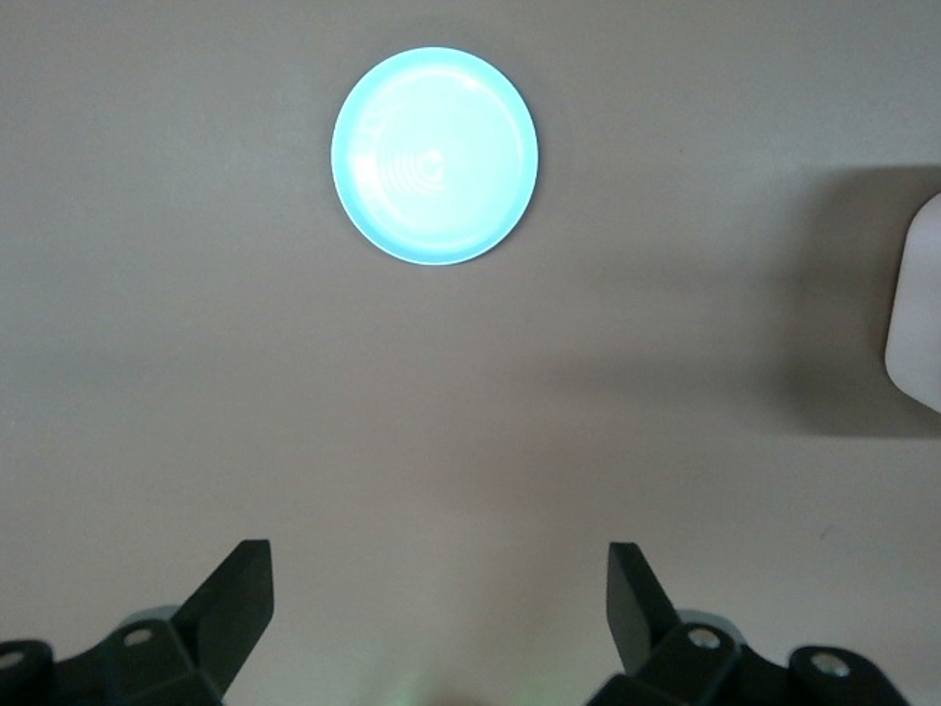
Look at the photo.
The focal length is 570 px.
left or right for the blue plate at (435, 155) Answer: left
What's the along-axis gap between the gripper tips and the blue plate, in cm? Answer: 38 centimetres
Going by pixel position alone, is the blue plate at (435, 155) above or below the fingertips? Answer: above
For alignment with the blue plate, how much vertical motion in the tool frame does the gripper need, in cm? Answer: up: 22 centimetres
